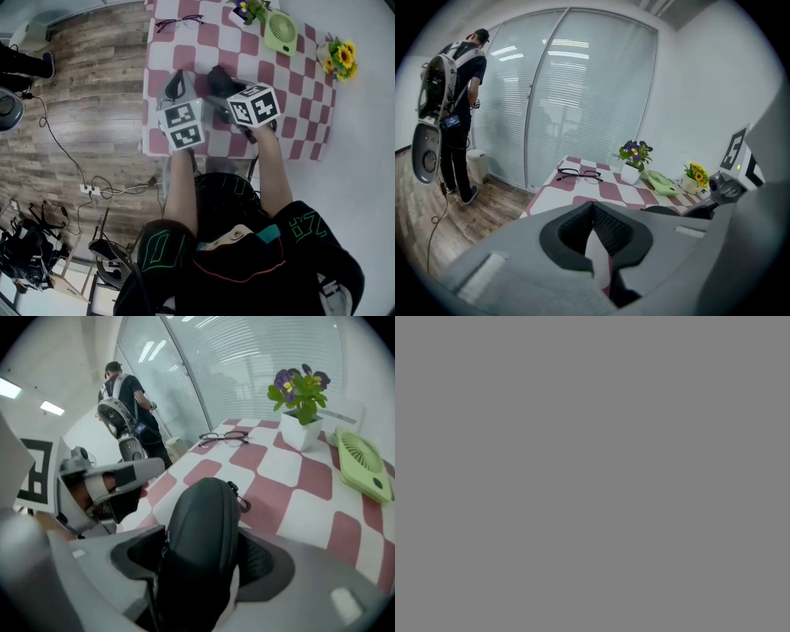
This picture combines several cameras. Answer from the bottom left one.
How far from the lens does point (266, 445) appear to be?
0.191 m

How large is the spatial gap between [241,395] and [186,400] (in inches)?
24.08

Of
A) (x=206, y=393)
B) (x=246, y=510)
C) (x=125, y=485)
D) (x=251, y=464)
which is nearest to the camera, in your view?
(x=125, y=485)

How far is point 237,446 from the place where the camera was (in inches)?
8.87

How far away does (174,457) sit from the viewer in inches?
69.22

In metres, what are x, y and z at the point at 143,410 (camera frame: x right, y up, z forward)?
(-0.548, 0.642, 0.855)

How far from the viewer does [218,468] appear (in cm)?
20.1

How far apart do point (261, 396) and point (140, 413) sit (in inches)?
41.09

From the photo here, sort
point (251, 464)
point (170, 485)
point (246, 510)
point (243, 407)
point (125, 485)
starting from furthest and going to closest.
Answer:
point (243, 407) > point (170, 485) > point (251, 464) > point (246, 510) > point (125, 485)

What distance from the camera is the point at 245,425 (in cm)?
28.3

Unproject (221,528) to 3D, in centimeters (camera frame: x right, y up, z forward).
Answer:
(2.0, -4.5, 7.5)

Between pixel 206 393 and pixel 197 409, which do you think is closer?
pixel 206 393

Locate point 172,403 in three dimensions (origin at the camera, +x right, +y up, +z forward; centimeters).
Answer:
(-32.9, 91.3, 114.8)

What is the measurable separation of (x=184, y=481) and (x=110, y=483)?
14.2 cm

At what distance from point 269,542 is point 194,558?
0.061 meters

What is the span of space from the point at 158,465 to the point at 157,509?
10.3cm

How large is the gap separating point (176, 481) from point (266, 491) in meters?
0.178

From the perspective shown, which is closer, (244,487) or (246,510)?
(246,510)

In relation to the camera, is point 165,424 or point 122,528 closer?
point 122,528

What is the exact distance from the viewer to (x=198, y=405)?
2.978ft

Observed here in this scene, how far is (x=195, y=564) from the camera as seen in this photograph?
2.38 inches

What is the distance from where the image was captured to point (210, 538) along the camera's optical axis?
7.0 cm

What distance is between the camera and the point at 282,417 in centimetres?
14.2
